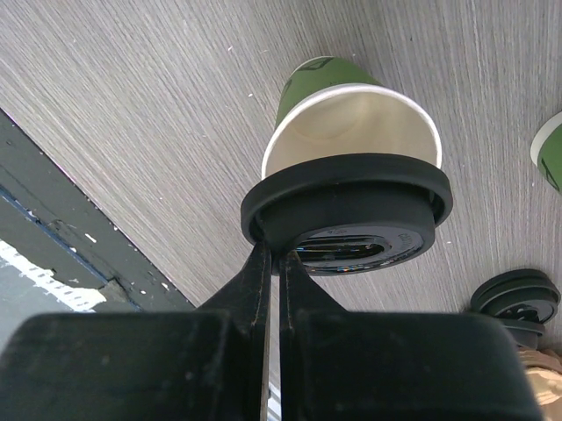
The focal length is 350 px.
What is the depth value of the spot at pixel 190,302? approx. 402 mm
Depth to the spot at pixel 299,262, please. approx. 115 mm
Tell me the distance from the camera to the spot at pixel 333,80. approx. 167 mm
